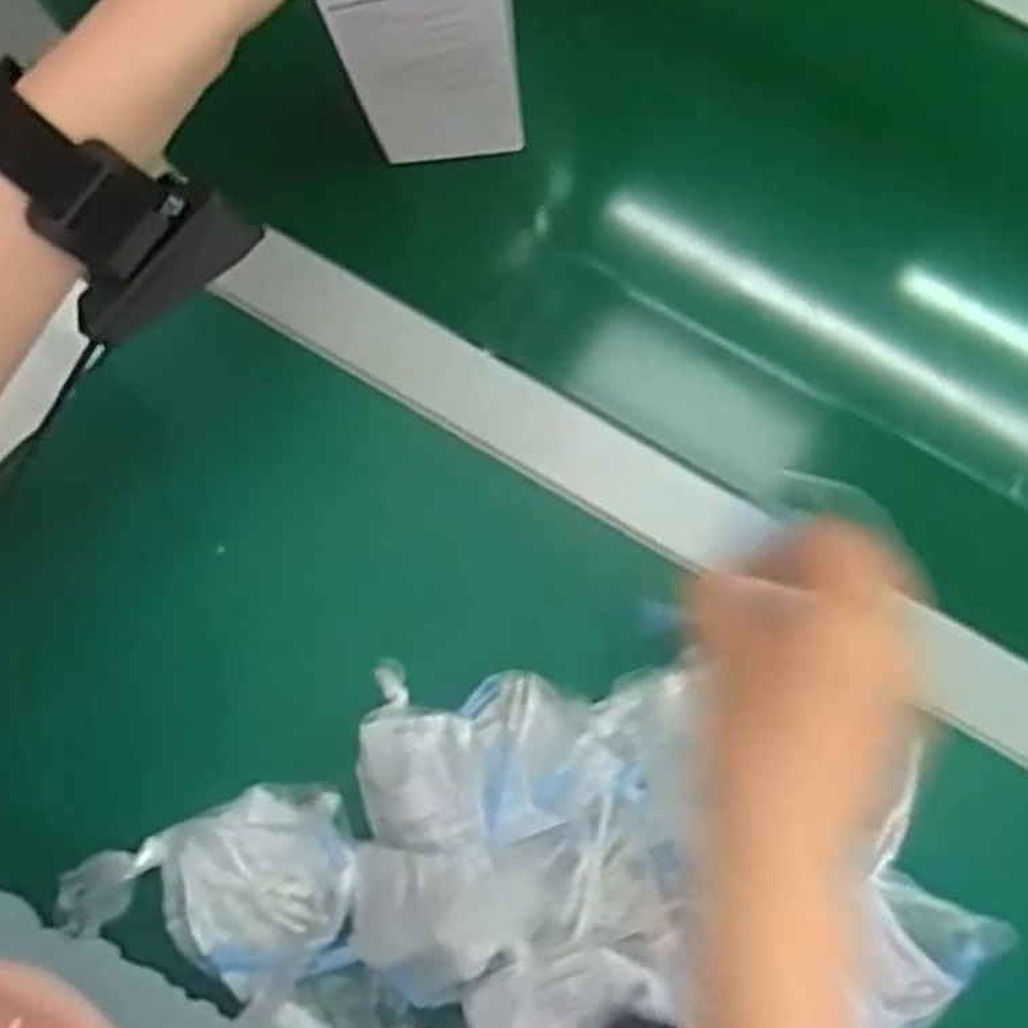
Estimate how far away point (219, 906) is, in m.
0.457
